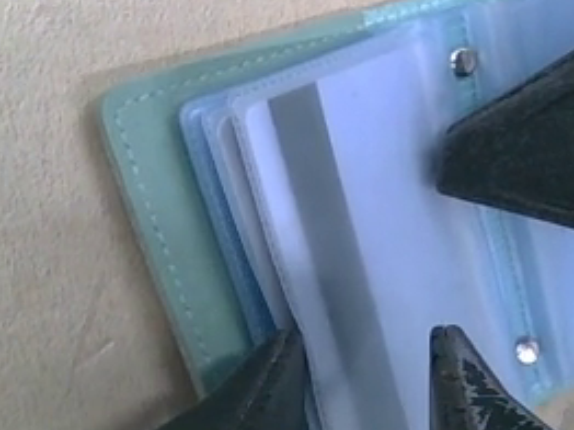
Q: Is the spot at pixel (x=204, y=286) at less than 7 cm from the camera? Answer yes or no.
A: No.
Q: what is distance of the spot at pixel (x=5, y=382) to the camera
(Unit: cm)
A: Approximately 14.4 cm.
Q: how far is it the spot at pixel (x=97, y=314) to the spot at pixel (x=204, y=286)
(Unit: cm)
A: Approximately 1.9 cm.
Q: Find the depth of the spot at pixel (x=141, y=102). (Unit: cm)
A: Approximately 15.1 cm.
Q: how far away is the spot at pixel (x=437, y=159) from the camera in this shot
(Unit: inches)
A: Approximately 7.0 in.
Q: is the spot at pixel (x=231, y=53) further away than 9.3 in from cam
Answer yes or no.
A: No.
